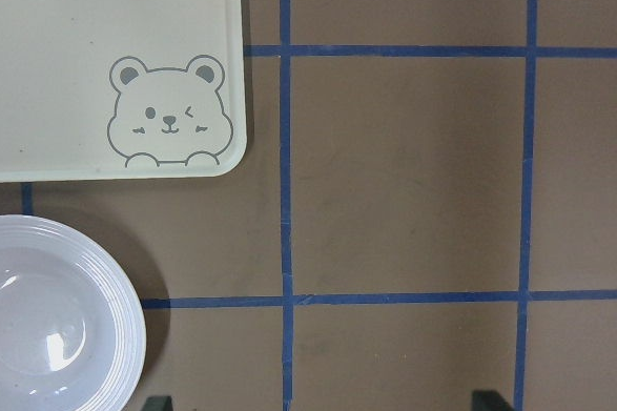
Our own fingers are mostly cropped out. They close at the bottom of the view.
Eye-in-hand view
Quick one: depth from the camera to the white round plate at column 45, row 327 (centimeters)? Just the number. 46.8
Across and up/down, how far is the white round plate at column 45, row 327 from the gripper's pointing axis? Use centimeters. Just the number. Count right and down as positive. (-24.0, 7.1)
